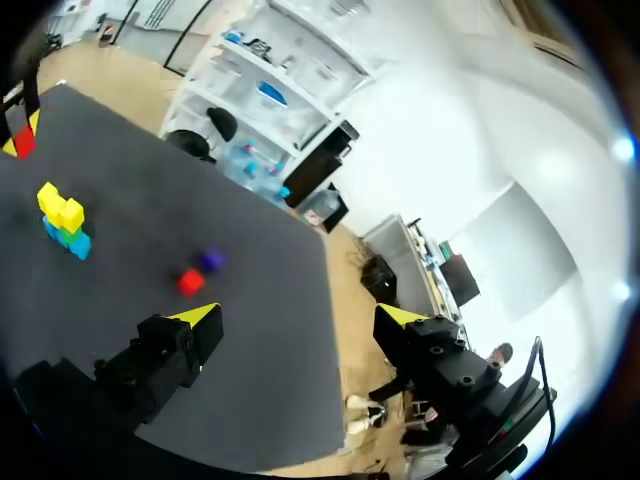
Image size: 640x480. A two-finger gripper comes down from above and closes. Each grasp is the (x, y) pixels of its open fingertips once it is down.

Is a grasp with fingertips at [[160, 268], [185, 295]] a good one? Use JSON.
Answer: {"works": false, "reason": "finger_hits_object"}

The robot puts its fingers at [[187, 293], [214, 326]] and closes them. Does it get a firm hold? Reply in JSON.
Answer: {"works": false, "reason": "finger_hits_object"}

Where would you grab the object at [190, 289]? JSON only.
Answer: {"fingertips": [[179, 274], [199, 296]]}

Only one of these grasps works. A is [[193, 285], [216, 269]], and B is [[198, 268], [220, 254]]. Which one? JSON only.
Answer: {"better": "B", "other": "finger_hits_object"}

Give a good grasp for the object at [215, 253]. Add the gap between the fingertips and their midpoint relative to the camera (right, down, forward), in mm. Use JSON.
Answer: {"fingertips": [[199, 253], [220, 270]], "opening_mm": 53, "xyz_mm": [-182, 56, 372]}

